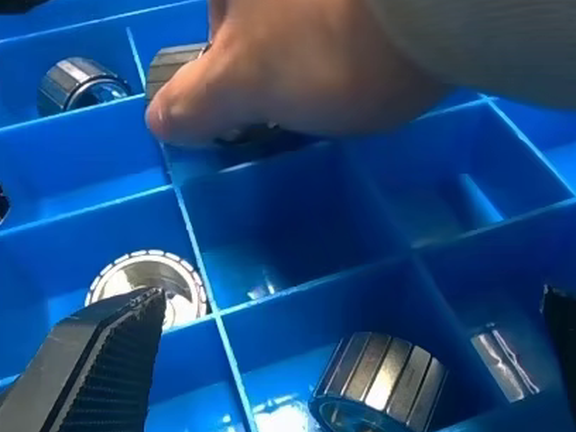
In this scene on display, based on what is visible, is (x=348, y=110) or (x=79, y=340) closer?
(x=79, y=340)

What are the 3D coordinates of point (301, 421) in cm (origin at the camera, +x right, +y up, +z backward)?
(0.4, -6.0, -16.2)

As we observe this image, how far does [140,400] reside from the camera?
3.46 inches

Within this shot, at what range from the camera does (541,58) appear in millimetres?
83

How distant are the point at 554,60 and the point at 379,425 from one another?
0.094m

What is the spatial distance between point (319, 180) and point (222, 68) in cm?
7.0

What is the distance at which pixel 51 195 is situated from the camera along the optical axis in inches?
8.66

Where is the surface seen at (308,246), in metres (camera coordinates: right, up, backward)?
(0.007, -0.011, -0.202)

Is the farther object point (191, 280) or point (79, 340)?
point (191, 280)

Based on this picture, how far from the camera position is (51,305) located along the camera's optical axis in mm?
187

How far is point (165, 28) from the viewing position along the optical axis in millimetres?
243

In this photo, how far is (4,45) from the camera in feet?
0.734

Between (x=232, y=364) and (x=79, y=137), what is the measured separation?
0.116 m

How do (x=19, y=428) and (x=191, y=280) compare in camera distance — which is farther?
(x=191, y=280)

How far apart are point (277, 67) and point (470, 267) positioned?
3.57 inches

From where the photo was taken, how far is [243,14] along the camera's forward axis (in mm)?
125

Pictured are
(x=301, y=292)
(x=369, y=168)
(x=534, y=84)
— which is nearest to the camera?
(x=534, y=84)

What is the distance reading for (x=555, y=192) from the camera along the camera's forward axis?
0.176 metres

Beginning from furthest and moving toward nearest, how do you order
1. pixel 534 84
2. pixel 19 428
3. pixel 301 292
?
pixel 301 292 > pixel 534 84 > pixel 19 428

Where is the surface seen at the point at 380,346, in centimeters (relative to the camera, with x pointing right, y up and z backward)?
(2.3, -3.3, -14.1)

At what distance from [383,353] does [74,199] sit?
142mm

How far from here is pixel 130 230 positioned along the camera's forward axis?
18.1 centimetres

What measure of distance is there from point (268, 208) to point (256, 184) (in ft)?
0.043
